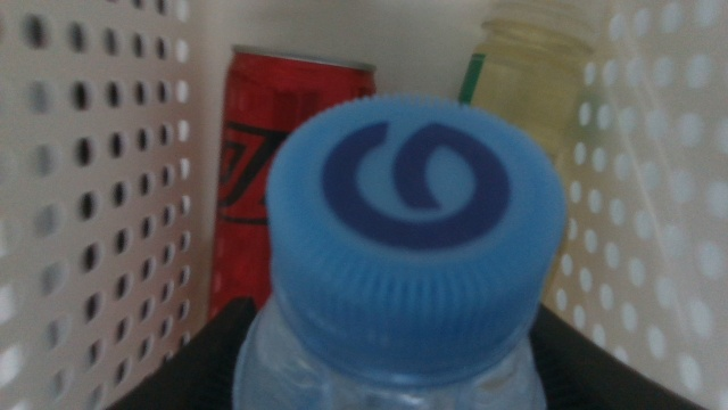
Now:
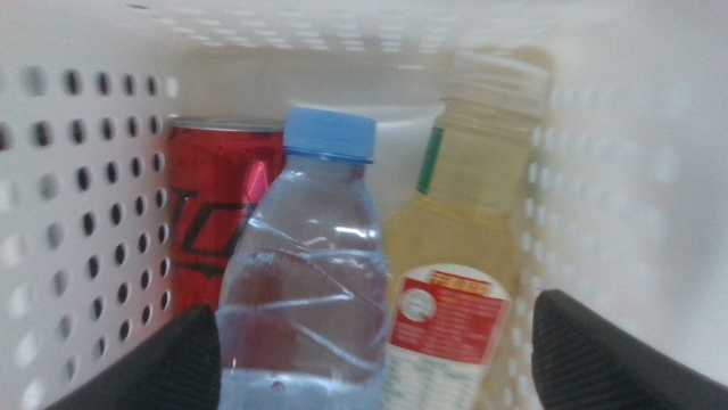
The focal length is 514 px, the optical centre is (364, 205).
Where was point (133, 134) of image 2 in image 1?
[135, 52]
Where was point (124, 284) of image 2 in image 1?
[126, 227]
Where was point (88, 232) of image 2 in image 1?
[84, 162]
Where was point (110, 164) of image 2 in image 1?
[109, 84]
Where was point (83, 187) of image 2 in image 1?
[78, 106]
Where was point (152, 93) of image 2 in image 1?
[156, 6]
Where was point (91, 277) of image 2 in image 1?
[89, 216]
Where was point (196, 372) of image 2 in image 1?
on the gripper
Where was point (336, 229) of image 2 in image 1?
moved
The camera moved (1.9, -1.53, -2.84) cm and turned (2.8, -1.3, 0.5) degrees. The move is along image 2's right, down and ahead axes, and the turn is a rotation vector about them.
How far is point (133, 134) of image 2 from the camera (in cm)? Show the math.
In image 1: (135, 52)
Lens distortion: small
Without the rotation = (135, 52) rotated by (-2.8, 1.3, -0.5) degrees = (151, 82)
Parallax in y = 82 - 134 = -52 px
Pixels from centre = 82 - 205 = -123 px
Depth = (focal length * move down - pixels from centre * move ahead) / parallax = (514 * (-1.53) - (-123) * (-2.84)) / (-52) = (-786.42 - 349.32) / (-52) = -1135.74 / (-52) = 21.8 cm
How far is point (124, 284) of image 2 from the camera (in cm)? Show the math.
In image 1: (126, 227)
Lens distortion: small
Without the rotation = (126, 227) rotated by (-2.8, 1.3, -0.5) degrees = (140, 254)
Parallax in y = 254 - 284 = -30 px
Pixels from centre = 254 - 205 = 49 px
Depth = (focal length * move down - pixels from centre * move ahead) / parallax = (514 * (-1.53) - 49 * (-2.84)) / (-30) = (-786.42 - (-139.16)) / (-30) = -647.26 / (-30) = 21.6 cm
